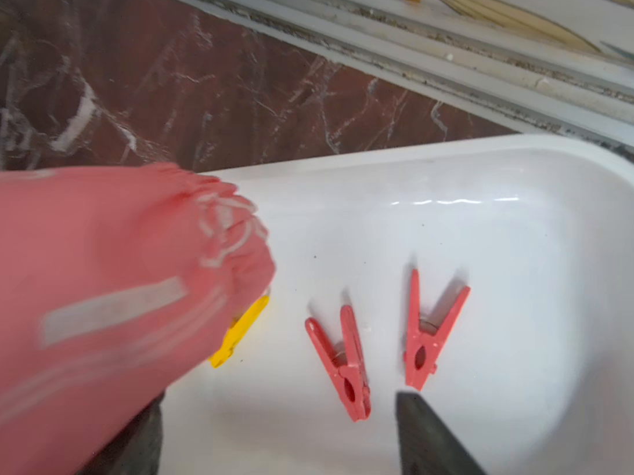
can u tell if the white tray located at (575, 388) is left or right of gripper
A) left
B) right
B)
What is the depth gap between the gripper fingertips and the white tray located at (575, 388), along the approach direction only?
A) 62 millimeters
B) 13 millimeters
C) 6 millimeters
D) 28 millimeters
A)
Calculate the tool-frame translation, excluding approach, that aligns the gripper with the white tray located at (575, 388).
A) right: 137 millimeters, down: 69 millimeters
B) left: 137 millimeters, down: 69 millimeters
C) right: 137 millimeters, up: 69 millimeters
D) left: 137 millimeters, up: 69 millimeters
A)
